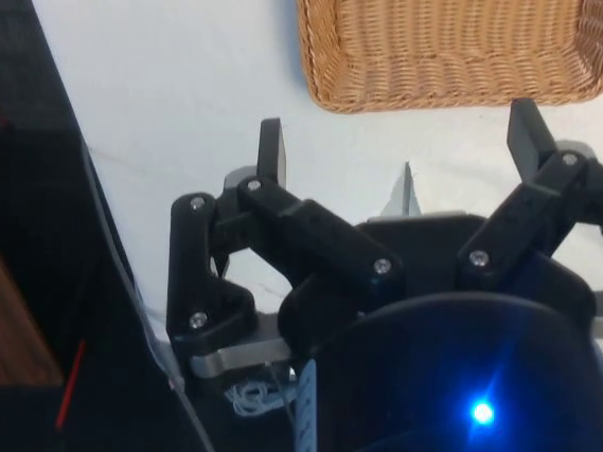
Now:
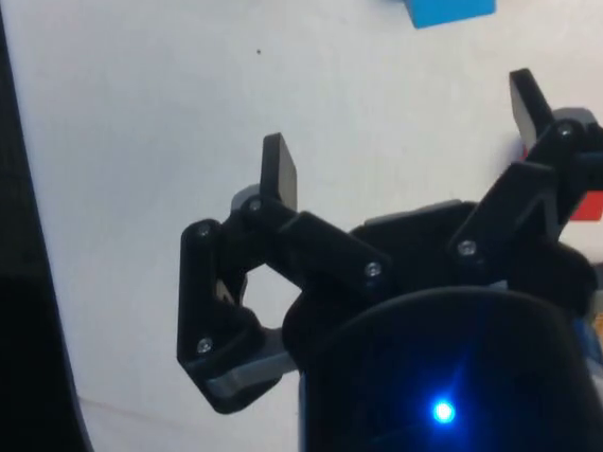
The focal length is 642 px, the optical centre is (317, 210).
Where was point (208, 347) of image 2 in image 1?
moved
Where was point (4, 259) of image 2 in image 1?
[47, 110]
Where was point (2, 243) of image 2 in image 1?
[41, 93]
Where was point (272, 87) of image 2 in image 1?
out of view
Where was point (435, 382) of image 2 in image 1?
on the gripper
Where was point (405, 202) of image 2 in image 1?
out of view
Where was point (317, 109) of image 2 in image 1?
out of view
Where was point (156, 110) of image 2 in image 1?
out of view
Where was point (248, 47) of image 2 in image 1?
out of view
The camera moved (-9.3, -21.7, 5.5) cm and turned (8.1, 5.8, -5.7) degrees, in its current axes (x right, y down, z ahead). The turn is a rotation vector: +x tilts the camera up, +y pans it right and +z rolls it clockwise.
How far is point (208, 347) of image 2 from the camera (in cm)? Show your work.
In image 1: it moved, so can't triangulate
Depth by eye ~ 15.0 cm
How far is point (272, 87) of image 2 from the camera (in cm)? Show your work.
In image 1: out of view, so can't triangulate
Depth by eye ~ 46.0 cm
